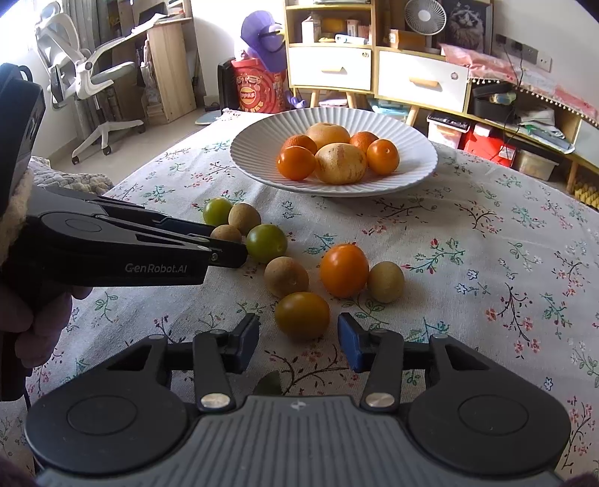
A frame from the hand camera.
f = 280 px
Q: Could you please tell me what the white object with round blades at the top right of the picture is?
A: An electric fan
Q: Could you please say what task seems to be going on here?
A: Hand-held grippers seem to be sorting or moving small round items on a table, perhaps onto a plate.
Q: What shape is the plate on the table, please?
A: Round, with a fluted rim
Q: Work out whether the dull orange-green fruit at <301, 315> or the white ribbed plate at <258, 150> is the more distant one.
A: The white ribbed plate lies farther out.
